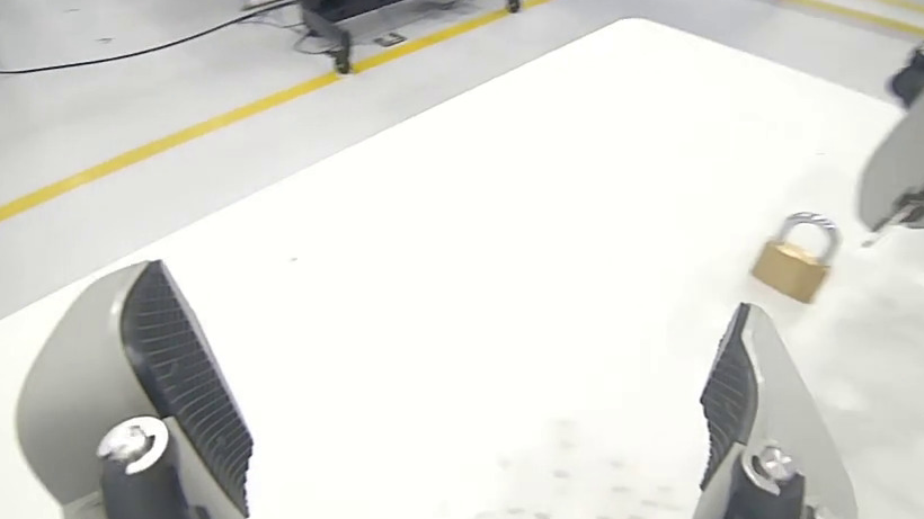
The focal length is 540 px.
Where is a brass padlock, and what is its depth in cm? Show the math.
Position in the image: (789, 269)
Endpoints: (773, 238), (830, 269)
Size in pixels = √((830 − 773)² + (269 − 238)²) = 65 px
Real size ≈ 4.1 cm
Depth = focal length × real size / size in pixels = 540 × 4.1 / 65 = 34.1 cm
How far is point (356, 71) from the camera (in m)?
2.251
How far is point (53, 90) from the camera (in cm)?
229.2
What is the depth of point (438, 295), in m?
0.380
